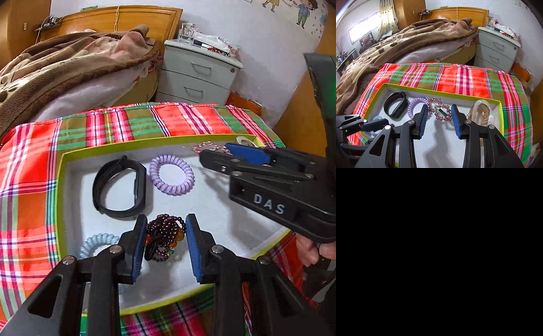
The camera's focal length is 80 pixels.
So how far away from us is the nightstand at 498,42 in this picture (millimeters)? Close to 442 mm.
For this image, determine the depth of the surface at 450,31. [millimeters] 663 mm from the camera.
Find which of the surface at 401,40 and the surface at 380,97 lies farther from the camera. The surface at 401,40, it's more distant.
Along the viewing direction, how far away is the surface at 489,63 (millimeters)? I'd say 623 mm.
How far does the surface at 493,42 lie from the point of view of this shot (millimeters)? Estimated at 478 mm.
how far is the surface at 489,63 from the nightstand at 498,42 in real life
[millimeters] ~228 mm
